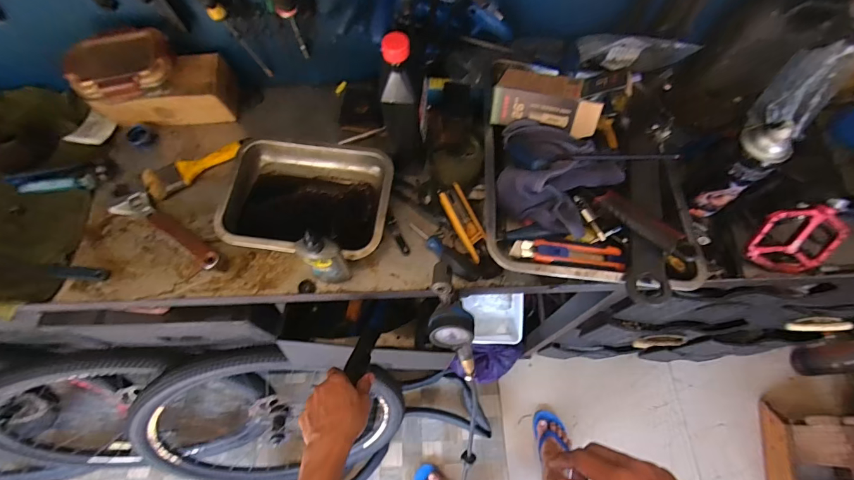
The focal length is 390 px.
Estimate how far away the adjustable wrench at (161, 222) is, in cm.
60.9
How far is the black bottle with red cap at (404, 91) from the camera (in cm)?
55.1
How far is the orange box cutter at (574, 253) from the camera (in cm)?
49.0
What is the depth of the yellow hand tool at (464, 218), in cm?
59.2
